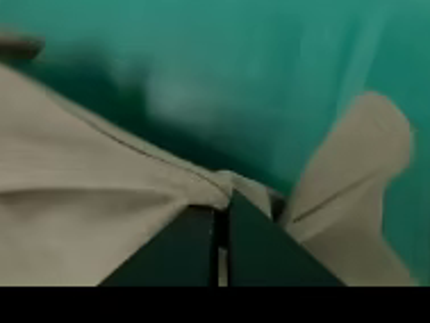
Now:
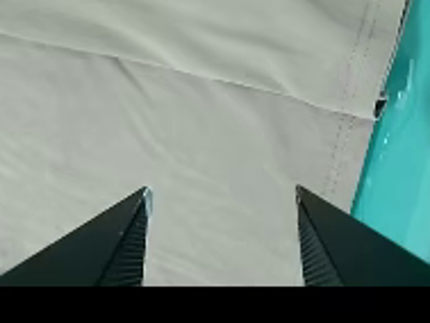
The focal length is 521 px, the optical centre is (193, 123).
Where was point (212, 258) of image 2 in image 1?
out of view
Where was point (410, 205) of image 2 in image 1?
out of view
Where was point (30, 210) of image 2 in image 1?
out of view
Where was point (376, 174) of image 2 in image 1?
out of view
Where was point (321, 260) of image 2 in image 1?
on the gripper
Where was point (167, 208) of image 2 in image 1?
out of view
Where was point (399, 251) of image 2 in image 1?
on the gripper
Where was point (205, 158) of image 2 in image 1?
out of view
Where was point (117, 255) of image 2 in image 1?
on the gripper
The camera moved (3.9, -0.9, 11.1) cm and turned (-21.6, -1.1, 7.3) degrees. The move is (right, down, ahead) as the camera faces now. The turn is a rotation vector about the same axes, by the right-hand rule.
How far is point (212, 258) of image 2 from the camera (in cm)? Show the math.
In image 1: out of view, so can't triangulate
Estimated depth ≈ 39.8 cm
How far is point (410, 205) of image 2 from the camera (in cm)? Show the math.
In image 1: out of view, so can't triangulate
Estimated depth ≈ 35.2 cm
